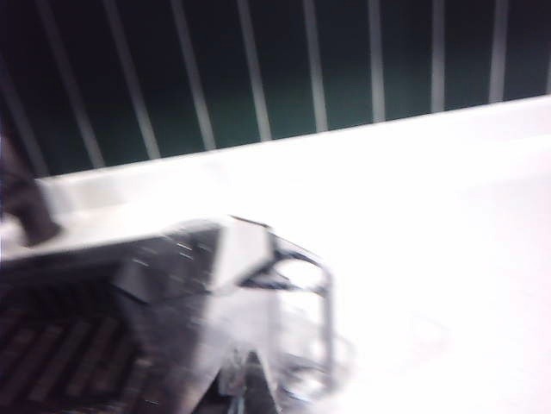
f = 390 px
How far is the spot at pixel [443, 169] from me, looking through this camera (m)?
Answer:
0.500 metres
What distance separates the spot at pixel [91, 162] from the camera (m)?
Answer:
0.537 metres
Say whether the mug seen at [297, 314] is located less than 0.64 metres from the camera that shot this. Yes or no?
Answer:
yes
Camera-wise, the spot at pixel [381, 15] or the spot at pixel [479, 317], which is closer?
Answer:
the spot at pixel [479, 317]
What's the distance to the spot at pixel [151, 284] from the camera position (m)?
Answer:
0.211 metres
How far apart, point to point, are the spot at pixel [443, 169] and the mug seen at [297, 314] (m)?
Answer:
0.312 metres
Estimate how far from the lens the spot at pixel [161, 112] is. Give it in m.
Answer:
0.514 metres
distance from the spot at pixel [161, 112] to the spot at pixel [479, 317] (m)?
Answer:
0.431 metres
